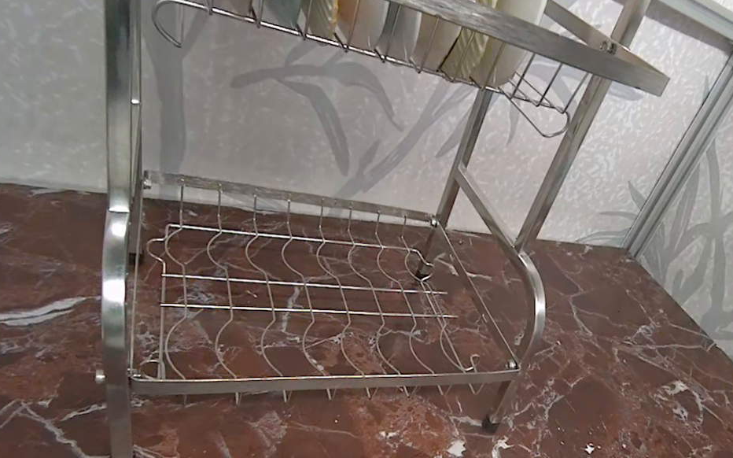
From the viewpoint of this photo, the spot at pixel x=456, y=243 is 79 centimeters away.
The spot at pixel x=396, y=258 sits 71 centimeters from the camera.
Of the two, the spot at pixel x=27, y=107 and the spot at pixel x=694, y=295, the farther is the spot at pixel x=694, y=295.
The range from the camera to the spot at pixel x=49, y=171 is 66 centimeters.
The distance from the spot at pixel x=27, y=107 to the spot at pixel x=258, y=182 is 23 centimeters.
